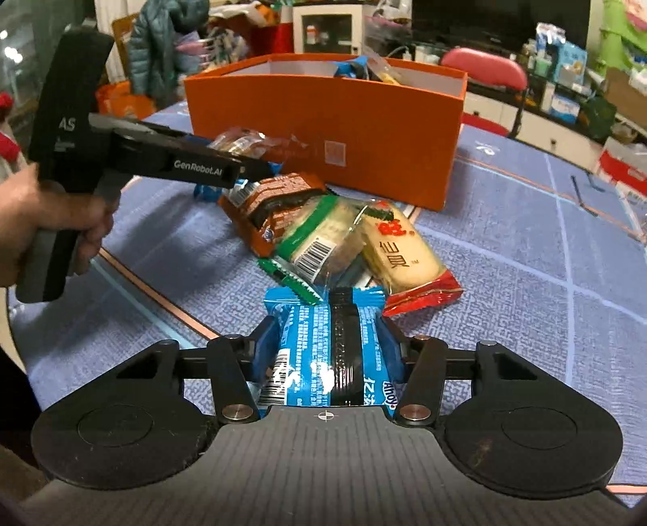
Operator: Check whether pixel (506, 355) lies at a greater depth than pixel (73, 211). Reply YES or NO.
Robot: NO
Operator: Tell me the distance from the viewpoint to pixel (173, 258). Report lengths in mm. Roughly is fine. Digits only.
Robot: 210
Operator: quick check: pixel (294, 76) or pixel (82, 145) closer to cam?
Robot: pixel (82, 145)
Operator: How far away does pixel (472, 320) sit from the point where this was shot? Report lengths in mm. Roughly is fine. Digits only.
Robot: 170
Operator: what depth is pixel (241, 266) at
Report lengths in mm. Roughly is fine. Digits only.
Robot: 204
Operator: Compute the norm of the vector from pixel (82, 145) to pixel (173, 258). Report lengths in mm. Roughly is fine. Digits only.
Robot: 118
